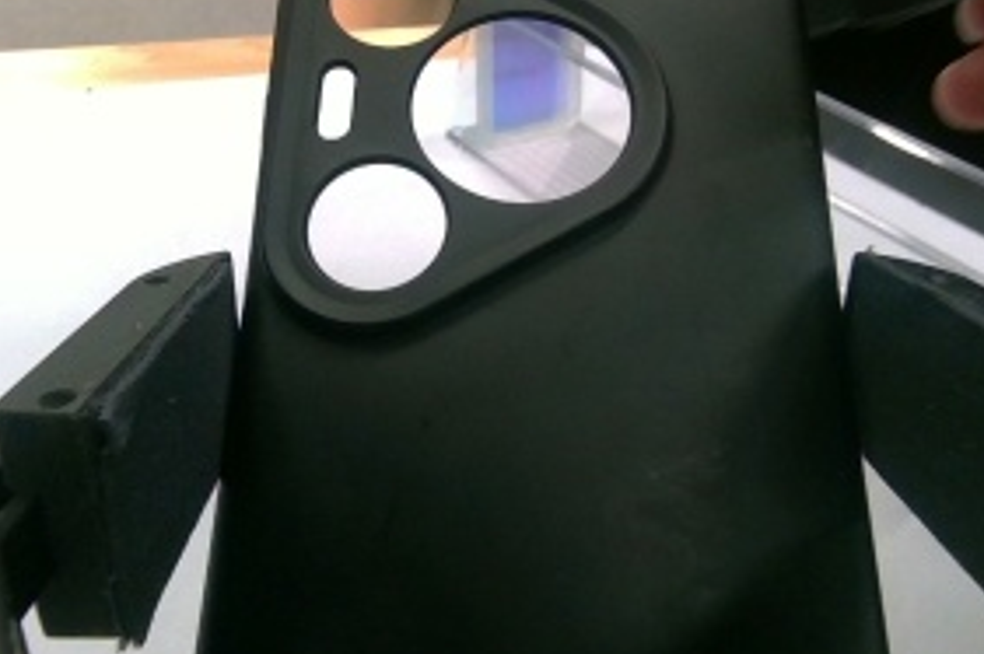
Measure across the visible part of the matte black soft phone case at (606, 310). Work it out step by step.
Real size ~ 7.4 cm
Edge pixels: (245, 309), (837, 312)
Apparent size = sqrt((837 - 245)**2 + (312 - 309)**2) = 592 px
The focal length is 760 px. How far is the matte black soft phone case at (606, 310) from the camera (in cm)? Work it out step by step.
Distance from the camera = focal length * real size / apparent size = 760 * 7.4 / 592 = 9.5 cm
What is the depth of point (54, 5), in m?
1.38
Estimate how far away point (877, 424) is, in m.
0.09
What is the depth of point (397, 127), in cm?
10.0
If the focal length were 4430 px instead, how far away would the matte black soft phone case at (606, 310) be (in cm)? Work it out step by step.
Distance from the camera = focal length * real size / apparent size = 4430 * 7.4 / 592 = 55.4 cm
